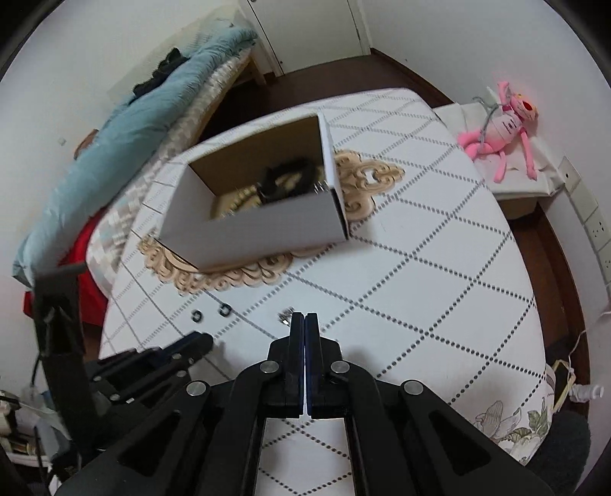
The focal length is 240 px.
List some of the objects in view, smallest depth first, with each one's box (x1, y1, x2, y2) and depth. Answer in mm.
1. small silver metal object: [404, 380, 423, 395]; 64 mm
2. small silver metal object: [186, 381, 207, 396]; 64 mm
3. small silver metal object: [331, 361, 350, 374]; 79 mm
4. small silver metal object: [260, 361, 280, 374]; 80 mm
5. white cardboard box: [158, 113, 348, 271]; 189 mm
6. small black ring: [218, 303, 233, 317]; 220 mm
7. small black ring: [191, 310, 203, 323]; 227 mm
8. brown ornate placemat: [138, 150, 404, 293]; 242 mm

